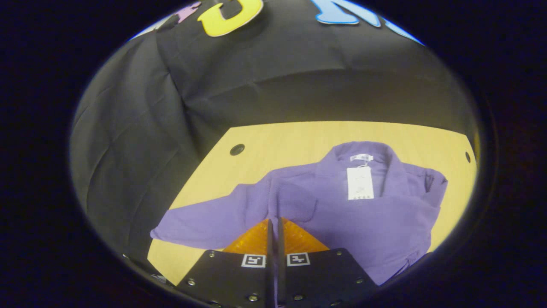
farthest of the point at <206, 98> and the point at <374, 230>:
point at <206, 98>
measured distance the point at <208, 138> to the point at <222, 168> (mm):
579
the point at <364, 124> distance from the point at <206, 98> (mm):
688
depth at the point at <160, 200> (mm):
620
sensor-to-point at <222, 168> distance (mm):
385
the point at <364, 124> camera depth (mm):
348
